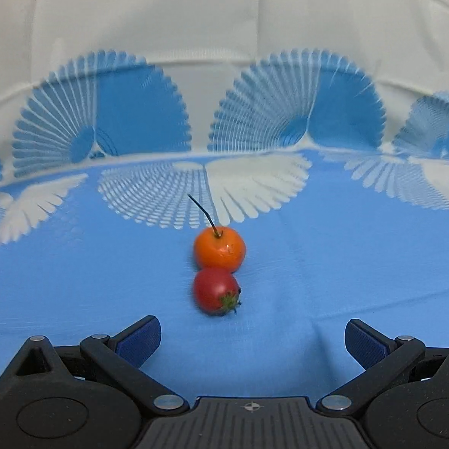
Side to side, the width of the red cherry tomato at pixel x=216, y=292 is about three centimetres.
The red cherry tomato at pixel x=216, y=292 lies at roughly eighteen centimetres from the camera.
